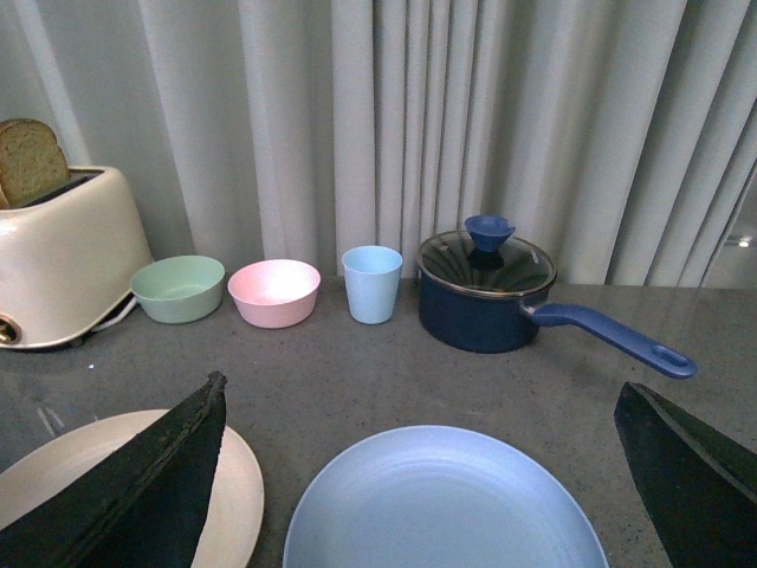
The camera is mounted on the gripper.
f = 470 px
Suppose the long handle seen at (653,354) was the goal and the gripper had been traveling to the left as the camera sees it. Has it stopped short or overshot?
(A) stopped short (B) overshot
(B) overshot
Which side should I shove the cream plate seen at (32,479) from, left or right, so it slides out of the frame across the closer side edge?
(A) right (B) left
(A) right
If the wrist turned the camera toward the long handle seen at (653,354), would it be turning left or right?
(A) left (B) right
(B) right
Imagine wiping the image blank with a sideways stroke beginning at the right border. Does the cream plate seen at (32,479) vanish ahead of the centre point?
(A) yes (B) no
(B) no
